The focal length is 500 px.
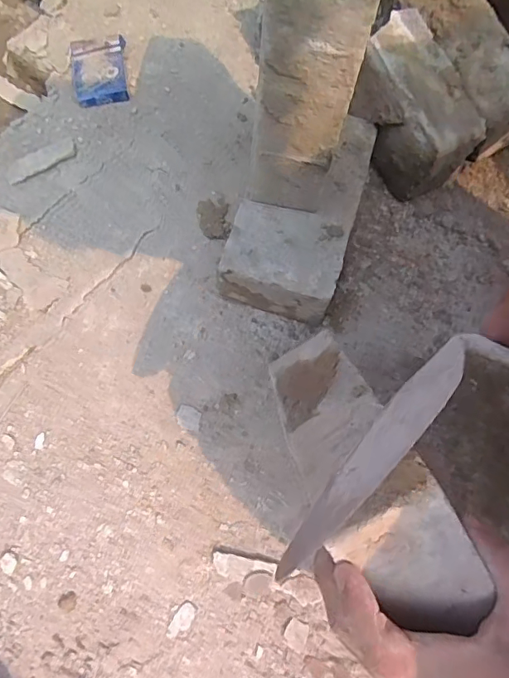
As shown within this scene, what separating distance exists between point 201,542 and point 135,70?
531mm

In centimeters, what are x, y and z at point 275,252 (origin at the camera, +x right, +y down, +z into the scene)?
(1.9, -7.9, 45.4)

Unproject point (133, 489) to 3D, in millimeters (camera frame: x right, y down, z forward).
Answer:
(-105, 131, 433)

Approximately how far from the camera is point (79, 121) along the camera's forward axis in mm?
564

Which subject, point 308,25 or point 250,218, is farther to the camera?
point 250,218

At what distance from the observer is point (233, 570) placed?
0.410 meters

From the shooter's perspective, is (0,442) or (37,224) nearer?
(0,442)

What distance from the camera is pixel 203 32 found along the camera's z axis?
61.4 centimetres

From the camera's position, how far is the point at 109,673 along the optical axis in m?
0.385

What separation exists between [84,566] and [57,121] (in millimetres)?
469

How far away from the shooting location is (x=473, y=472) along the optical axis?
0.451 meters

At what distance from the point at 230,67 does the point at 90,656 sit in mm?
620

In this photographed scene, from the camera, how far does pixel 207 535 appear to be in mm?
424

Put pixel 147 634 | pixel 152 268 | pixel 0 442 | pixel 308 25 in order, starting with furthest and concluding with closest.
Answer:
pixel 152 268 > pixel 0 442 > pixel 147 634 > pixel 308 25

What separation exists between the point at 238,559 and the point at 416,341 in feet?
0.879

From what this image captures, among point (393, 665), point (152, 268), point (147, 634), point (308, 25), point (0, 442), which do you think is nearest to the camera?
point (393, 665)

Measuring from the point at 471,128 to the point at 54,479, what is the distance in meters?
0.488

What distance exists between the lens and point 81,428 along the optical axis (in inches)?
17.84

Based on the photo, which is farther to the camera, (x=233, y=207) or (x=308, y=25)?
(x=233, y=207)

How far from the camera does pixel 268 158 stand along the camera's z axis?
0.406 metres

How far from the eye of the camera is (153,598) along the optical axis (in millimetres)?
404

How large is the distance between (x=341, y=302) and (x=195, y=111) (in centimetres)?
28.7

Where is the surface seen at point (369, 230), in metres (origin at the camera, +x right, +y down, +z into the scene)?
(0.123, -0.117, 0.532)
